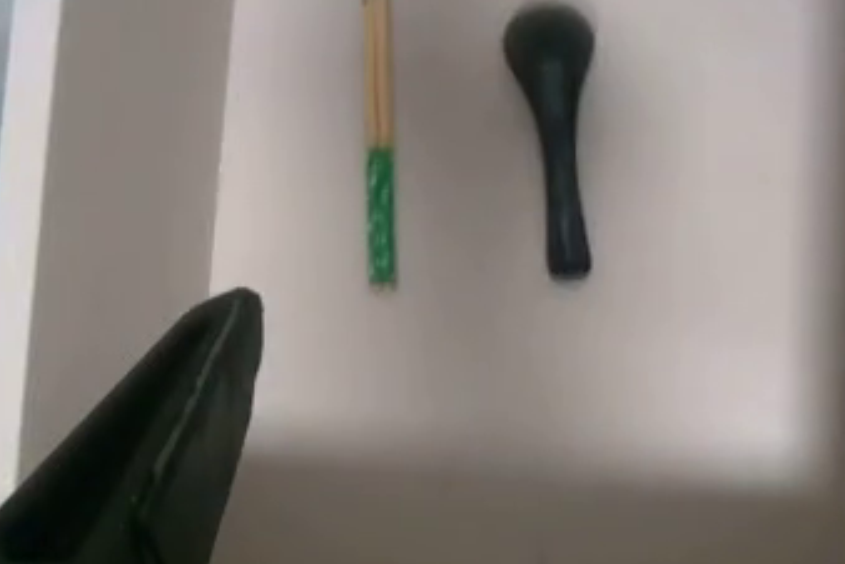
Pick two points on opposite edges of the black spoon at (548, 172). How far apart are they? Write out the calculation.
Real span ≈ 13.3 cm
Endpoints: (548, 6), (548, 270)
Span in the image = 270 - 6 = 264 px
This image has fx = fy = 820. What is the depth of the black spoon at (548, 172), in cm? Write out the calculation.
Distance from the camera = focal length · real span / span in the image = 820 · 13.3 / 264 = 41.3 cm
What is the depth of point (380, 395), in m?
0.420
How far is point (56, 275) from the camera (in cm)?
30.0
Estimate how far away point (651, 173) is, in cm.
42.0
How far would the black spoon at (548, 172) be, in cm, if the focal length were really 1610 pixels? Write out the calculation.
Distance from the camera = focal length · real span / span in the image = 1610 · 13.3 / 264 = 81.1 cm
